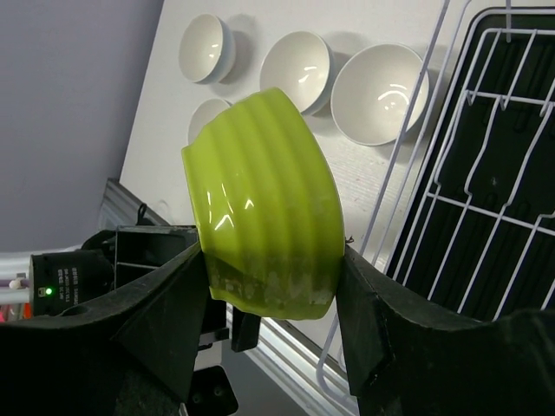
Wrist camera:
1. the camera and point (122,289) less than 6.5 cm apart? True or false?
False
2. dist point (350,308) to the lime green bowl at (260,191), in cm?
5.0
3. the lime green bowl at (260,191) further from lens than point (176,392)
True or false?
True
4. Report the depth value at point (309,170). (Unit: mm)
126
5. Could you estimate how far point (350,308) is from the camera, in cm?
10.8
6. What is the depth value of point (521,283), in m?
0.315
